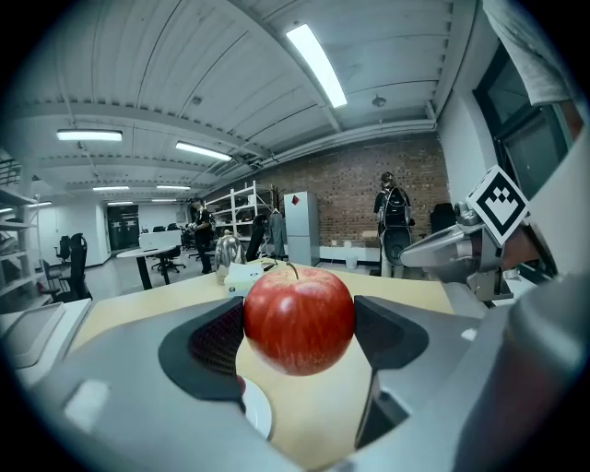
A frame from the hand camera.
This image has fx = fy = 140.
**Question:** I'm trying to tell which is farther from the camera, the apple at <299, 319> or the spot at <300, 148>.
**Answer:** spot at <300, 148>

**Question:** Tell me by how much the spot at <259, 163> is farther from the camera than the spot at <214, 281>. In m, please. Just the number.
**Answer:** 2.7

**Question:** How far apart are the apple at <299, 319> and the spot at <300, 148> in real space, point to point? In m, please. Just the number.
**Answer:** 3.1

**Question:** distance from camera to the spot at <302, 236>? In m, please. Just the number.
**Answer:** 2.7

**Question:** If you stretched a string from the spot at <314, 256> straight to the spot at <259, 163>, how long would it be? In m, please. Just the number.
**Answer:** 2.7

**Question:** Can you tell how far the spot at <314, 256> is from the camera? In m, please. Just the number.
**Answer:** 2.9

